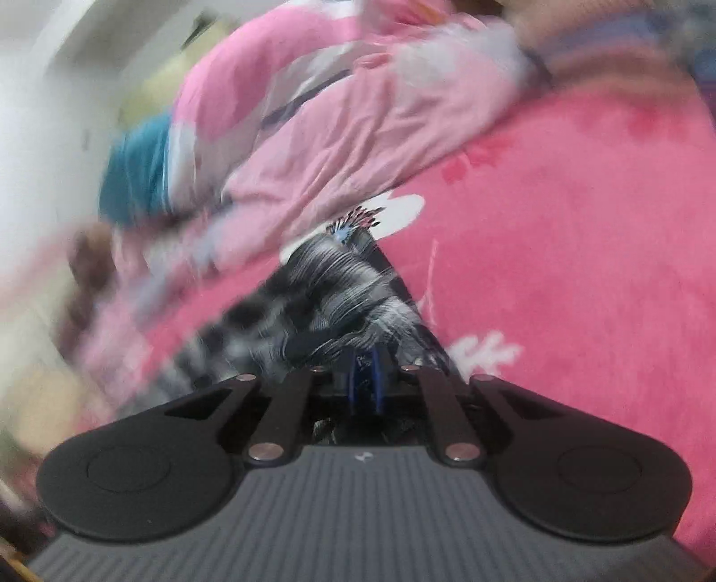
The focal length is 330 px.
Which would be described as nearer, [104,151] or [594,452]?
[594,452]

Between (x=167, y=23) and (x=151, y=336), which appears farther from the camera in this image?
(x=167, y=23)

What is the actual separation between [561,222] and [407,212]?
198 mm

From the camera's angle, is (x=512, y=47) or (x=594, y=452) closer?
(x=594, y=452)

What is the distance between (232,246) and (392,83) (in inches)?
16.45

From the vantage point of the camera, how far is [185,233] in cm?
80.4

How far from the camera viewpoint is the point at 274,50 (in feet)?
1.832

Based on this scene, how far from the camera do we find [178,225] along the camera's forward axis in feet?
2.956

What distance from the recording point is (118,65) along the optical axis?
1945 mm

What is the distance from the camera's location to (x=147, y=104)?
1833mm

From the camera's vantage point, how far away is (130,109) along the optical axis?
73.42 inches

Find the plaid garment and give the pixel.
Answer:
(322, 291)

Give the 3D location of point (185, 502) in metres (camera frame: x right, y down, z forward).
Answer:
(-0.029, 0.036, 0.039)

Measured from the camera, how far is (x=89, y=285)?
3.393ft

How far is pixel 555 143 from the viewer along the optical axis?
30.4 cm

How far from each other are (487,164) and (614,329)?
0.290m

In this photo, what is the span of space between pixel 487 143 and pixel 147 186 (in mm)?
855

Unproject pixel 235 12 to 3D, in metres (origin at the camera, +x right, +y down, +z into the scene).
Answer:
(-1.033, -2.126, 1.900)
